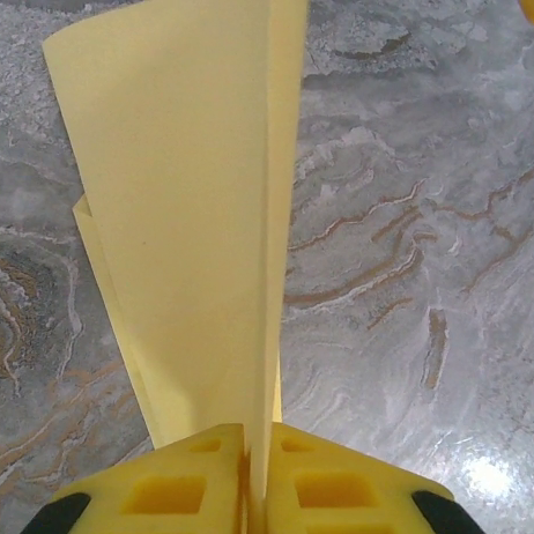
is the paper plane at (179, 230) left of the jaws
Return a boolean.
True
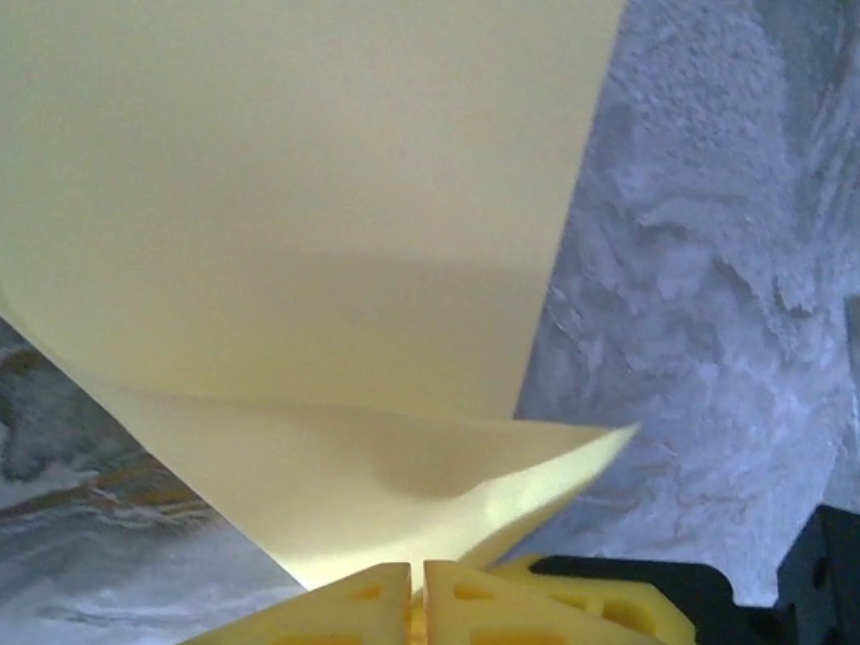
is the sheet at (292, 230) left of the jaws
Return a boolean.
True
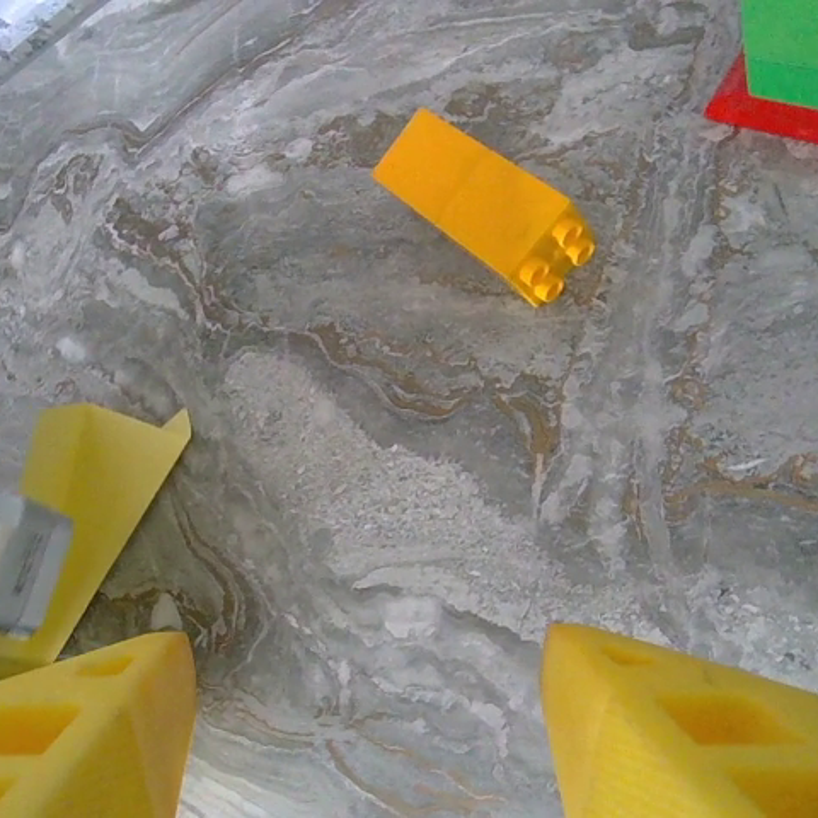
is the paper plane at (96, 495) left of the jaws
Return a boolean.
True
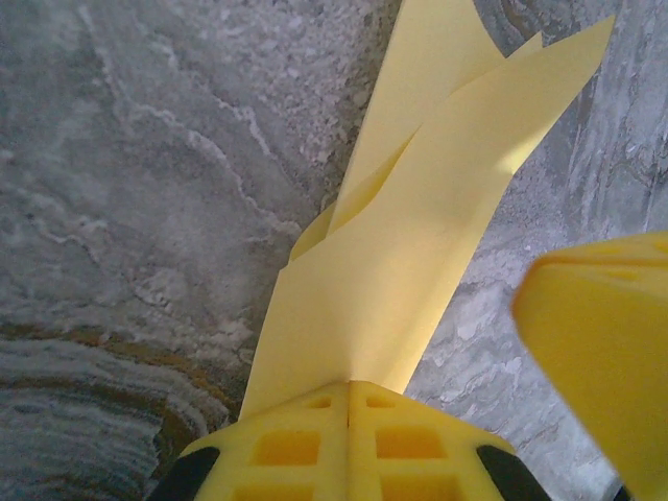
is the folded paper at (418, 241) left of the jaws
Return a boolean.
False
